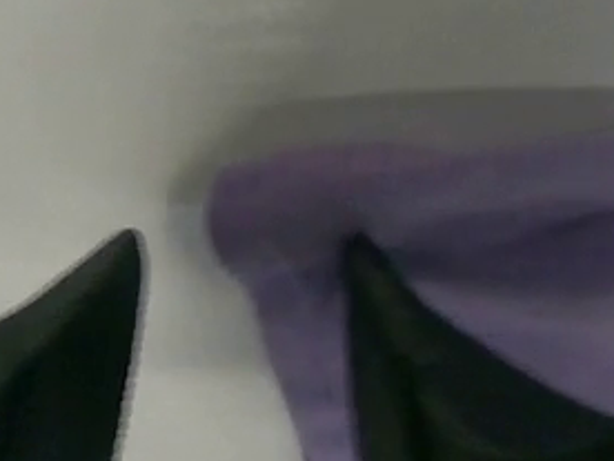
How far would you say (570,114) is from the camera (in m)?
0.134

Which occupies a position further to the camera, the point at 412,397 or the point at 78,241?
the point at 78,241

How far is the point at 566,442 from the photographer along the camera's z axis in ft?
0.225

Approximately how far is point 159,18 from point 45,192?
1.73 inches

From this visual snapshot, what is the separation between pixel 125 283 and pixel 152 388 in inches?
2.40

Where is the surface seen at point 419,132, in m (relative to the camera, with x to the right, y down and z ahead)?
(0.018, -0.016, 0.141)

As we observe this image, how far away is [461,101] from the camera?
137mm

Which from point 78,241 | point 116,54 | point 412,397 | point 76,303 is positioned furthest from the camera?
point 78,241

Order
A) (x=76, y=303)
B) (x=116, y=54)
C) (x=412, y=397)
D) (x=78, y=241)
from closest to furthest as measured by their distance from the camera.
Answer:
(x=412, y=397) < (x=76, y=303) < (x=116, y=54) < (x=78, y=241)

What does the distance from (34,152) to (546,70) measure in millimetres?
92

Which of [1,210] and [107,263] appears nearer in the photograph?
[107,263]

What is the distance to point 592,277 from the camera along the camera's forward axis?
0.149 metres

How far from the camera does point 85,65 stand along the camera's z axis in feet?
0.489

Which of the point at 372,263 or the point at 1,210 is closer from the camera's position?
the point at 372,263

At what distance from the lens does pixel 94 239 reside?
16.7 centimetres

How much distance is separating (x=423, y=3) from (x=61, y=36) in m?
0.062

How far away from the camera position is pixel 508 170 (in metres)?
0.140

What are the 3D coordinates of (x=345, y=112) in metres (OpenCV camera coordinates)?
(0.006, -0.019, 0.143)

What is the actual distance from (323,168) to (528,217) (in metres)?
0.035

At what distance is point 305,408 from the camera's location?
6.91 inches

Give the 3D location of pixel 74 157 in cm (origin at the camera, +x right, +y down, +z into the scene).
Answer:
(-4.3, -1.4, 15.9)

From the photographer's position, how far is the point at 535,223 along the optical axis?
14.6 cm
